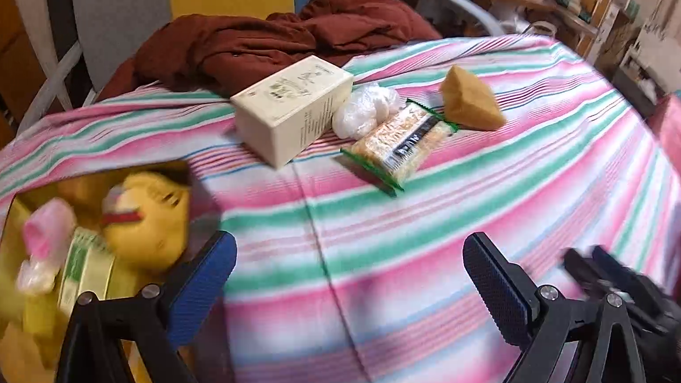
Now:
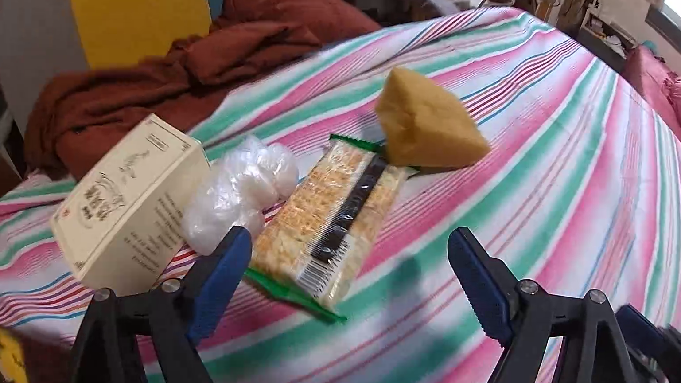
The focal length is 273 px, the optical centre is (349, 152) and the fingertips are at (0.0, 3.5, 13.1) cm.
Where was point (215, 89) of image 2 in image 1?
[337, 53]
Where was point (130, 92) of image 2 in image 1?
[274, 40]
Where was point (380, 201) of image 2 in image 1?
[433, 137]
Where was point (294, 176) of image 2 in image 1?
[398, 108]
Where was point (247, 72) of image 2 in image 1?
[359, 48]
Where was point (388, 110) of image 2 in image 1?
[447, 89]
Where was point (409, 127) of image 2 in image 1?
[458, 100]
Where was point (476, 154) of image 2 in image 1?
[497, 123]
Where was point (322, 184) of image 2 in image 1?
[401, 121]
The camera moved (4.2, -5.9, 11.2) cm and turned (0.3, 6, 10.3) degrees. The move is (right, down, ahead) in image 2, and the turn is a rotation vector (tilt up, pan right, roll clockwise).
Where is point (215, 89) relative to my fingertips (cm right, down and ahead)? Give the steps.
Same point in image 1: (337, 53)
Lens distortion: too large to triangulate
Estimated depth ≈ 19.6 cm
Right of the camera ≈ -10.7 cm
Down from the camera ≈ -5.1 cm
Offset = (right, down, depth) − fingertips = (-10.7, -5.1, 19.6) − (0.0, 3.5, 13.1) = (-10.7, -8.6, 6.5) cm
Would the fingertips close on that exact spot? no
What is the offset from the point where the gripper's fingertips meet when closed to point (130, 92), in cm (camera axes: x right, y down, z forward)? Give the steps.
Same point in image 1: (274, 40)
Lens distortion: too large to triangulate
Estimated depth ≈ 16.4 cm
Right of the camera ≈ -17.8 cm
Down from the camera ≈ -4.9 cm
Offset = (right, down, depth) − fingertips = (-17.8, -4.9, 16.4) − (0.0, 3.5, 13.1) = (-17.8, -8.4, 3.3) cm
Would the fingertips close on that exact spot? no
